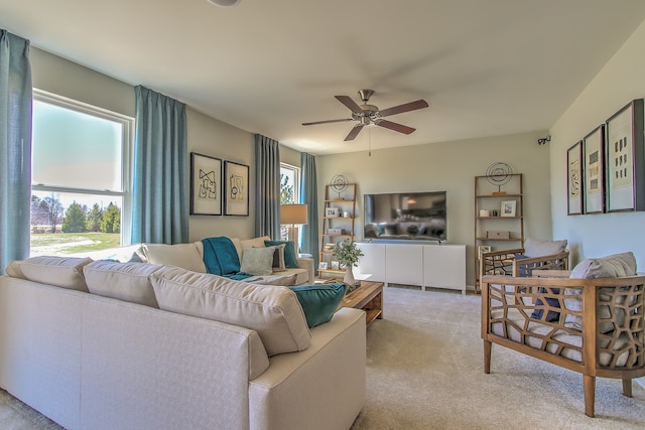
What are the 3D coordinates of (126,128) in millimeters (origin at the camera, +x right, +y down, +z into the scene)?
(-1965, -869, 3078)

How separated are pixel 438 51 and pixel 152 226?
3083mm

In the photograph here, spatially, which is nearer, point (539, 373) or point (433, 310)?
point (539, 373)

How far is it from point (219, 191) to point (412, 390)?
126 inches

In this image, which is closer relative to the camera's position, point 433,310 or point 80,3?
point 80,3

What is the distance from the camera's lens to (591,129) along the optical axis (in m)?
2.94

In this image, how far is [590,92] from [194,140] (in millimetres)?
4235

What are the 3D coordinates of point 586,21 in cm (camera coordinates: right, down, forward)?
(173, -127, 201)

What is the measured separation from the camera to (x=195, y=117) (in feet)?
12.4

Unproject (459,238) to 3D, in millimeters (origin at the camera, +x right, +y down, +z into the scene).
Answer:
(2283, 387, 5133)

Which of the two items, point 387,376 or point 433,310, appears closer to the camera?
point 387,376

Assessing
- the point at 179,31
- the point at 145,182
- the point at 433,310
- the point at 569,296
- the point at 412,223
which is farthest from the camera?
the point at 412,223

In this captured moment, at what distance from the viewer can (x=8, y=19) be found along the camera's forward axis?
2.02 metres

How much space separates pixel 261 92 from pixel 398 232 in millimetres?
3360

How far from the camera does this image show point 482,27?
6.79 ft

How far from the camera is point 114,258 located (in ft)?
8.45

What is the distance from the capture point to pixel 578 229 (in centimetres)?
334

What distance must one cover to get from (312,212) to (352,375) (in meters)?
4.54

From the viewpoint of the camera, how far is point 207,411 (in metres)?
1.09

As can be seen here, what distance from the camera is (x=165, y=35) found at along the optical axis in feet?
7.18

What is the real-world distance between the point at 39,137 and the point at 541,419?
4.00m

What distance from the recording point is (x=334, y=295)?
1470 mm

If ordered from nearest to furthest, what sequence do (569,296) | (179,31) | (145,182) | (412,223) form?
1. (569,296)
2. (179,31)
3. (145,182)
4. (412,223)
